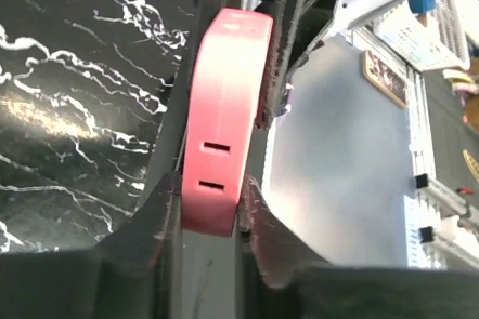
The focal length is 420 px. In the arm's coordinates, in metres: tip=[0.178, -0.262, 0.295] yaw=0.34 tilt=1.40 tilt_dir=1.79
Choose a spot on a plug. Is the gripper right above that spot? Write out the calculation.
Plug: pixel (225, 127)
Going straight down, the gripper lands at: (12, 280)
Error right in the picture ≈ -0.024 m (measured parallel to the ground, though from here the point appears right of the landing spot)
Error up in the picture ≈ -0.001 m
Picture right, in the arm's axes = (cos(yaw), sin(yaw)) = (cos(0.34), sin(0.34)) = (0.943, 0.333)
Picture up, in the arm's axes = (-sin(yaw), cos(yaw)) = (-0.333, 0.943)
Move = error right × picture right + error up × picture up = -0.024 × (0.943, 0.333) + (-0.001) × (-0.333, 0.943) = (-0.022, -0.009) m
Goal = tip + move = (0.178, -0.262) + (-0.022, -0.009) = (0.156, -0.271) m
Distance to move = √((-0.022)² + (-0.009)²) = 0.024 m
Lined up (within 0.02 m)? 0.024 ≥ 0.02, so no
